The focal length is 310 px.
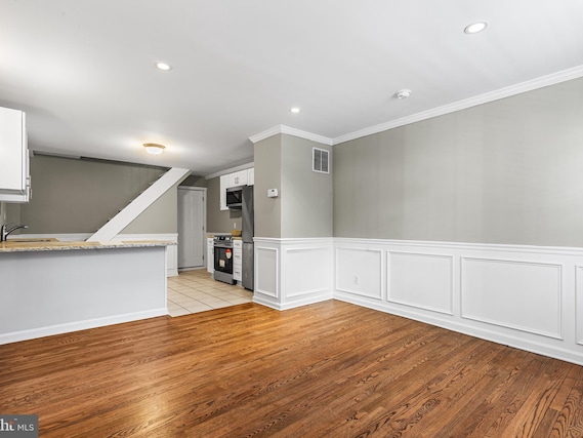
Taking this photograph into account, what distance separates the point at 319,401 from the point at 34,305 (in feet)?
10.2

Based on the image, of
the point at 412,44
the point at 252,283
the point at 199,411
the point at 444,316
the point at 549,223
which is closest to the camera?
the point at 199,411

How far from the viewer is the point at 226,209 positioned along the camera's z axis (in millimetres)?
7527

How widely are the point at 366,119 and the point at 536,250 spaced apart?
2.41 meters

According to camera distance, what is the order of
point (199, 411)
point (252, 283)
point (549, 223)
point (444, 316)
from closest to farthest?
point (199, 411)
point (549, 223)
point (444, 316)
point (252, 283)

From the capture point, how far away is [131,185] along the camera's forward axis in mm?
7332

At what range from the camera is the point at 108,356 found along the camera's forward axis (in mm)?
2831

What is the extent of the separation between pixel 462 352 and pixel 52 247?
4.15 metres

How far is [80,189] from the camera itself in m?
6.73

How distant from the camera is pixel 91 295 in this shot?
141 inches

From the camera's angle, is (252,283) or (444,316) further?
(252,283)

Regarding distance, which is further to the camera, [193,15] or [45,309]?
[45,309]

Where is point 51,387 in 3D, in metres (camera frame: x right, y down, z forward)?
(-1.75, 1.23, 2.30)

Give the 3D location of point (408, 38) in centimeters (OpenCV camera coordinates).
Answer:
(88, -136, 234)

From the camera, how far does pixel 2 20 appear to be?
2161mm

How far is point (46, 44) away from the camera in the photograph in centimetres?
245

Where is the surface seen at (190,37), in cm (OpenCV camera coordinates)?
(-76, -135, 234)

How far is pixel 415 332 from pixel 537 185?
1.92 metres

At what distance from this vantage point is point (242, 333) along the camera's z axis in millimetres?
3413

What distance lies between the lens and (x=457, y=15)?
2.08 metres

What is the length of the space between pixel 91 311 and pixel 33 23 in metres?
2.83

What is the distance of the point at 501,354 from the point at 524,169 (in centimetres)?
179
